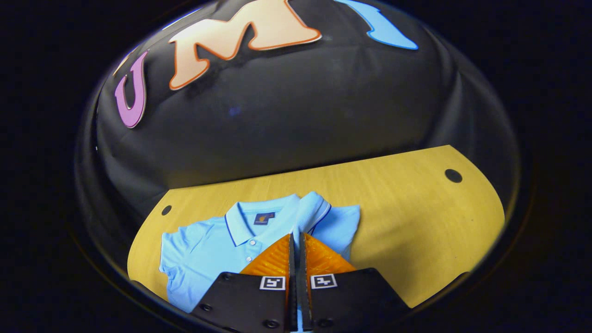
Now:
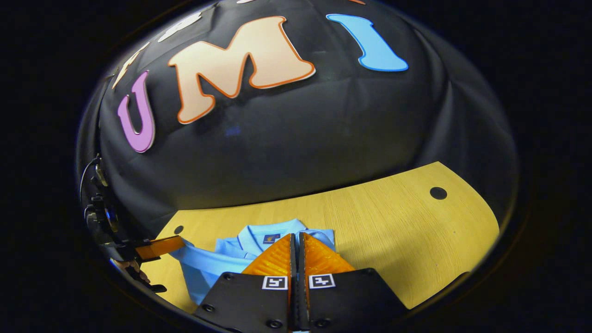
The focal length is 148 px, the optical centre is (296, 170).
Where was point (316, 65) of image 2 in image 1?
[322, 32]
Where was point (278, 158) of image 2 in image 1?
[276, 124]
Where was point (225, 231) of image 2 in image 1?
[212, 210]
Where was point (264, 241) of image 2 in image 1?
[256, 221]
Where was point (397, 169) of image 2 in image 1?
[407, 148]
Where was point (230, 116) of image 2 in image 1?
[224, 79]
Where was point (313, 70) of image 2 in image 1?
[319, 36]
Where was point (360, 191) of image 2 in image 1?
[368, 167]
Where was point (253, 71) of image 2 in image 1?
[254, 36]
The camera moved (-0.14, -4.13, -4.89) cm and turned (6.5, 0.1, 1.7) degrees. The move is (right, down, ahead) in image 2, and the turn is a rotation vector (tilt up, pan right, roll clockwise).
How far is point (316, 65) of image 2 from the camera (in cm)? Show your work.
Same point in image 1: (322, 32)
Lens distortion: too large to triangulate
Depth by eye ≈ 23.9 cm
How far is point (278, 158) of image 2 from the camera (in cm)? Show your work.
Same point in image 1: (276, 124)
Lens distortion: too large to triangulate
Depth by eye ≈ 35.0 cm
